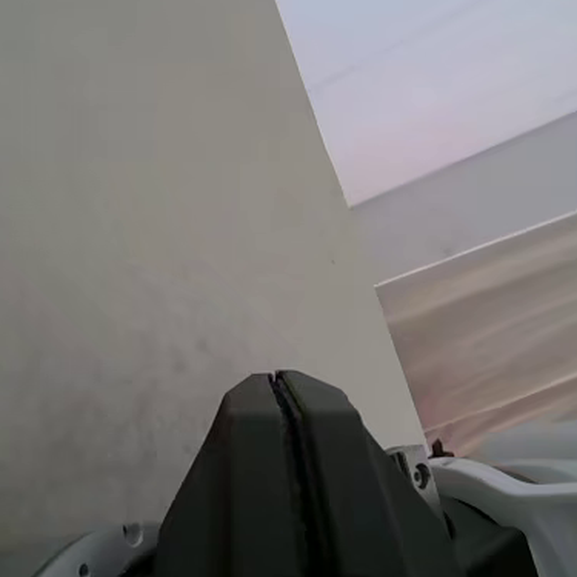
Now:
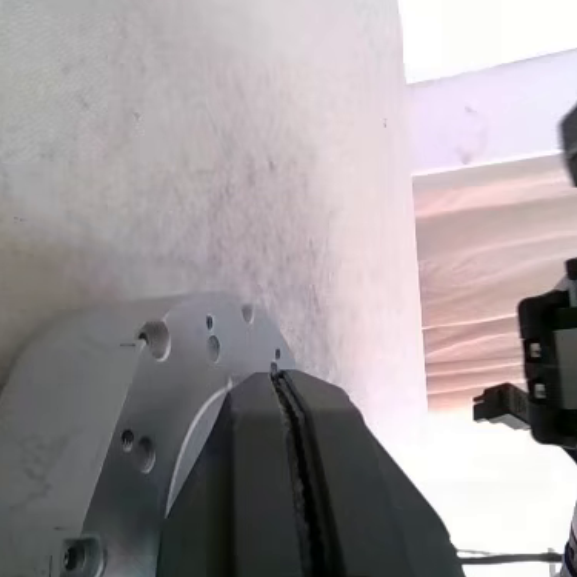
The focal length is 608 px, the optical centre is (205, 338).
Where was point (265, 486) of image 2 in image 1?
on the gripper
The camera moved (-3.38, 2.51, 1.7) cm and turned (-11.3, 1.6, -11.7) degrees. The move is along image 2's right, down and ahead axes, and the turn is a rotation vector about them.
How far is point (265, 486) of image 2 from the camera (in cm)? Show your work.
In image 1: it moves with the camera, so can't triangulate
Estimated depth ≈ 6.6 cm
